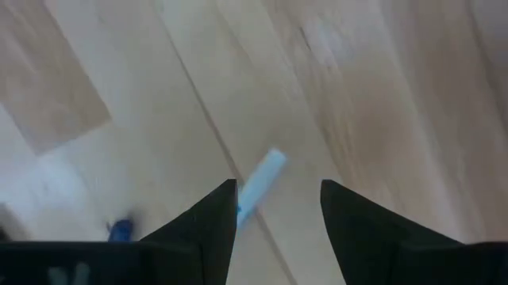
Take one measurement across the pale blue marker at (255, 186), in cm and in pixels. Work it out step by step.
True size ≈ 1.2 cm
Opposite edges: (247, 180), (265, 194)
Size in pixels = √((265 - 247)² + (194 - 180)²) = 23 px
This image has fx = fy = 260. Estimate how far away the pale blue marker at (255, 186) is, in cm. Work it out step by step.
Depth = focal length · true size / size in pixels = 260 · 1.2 / 23 = 13.6 cm
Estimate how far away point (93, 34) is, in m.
0.117
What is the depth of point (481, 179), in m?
0.124
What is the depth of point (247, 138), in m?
0.125
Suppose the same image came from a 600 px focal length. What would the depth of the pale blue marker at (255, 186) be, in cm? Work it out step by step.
Depth = focal length · true size / size in pixels = 600 · 1.2 / 23 = 31.3 cm
